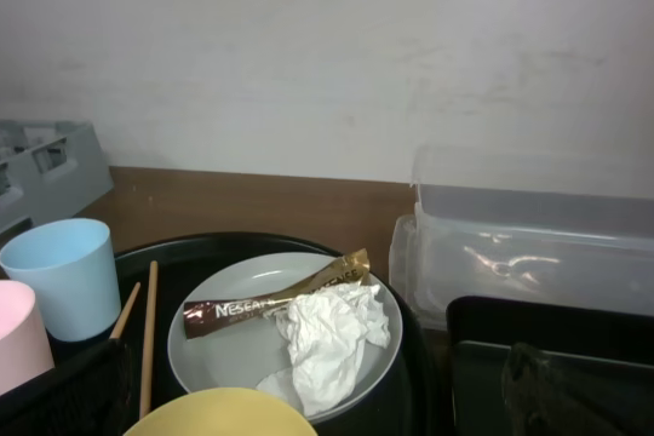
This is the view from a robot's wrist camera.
**Question:** Operator check: the plate seen at (225, 359) left or right of TCP?
**Answer:** left

**Question:** How much left-right adjustment before the fingers are lined up with the light blue cup seen at (78, 276)? No need to be exact. Spell it out.
**Answer:** eighteen centimetres left

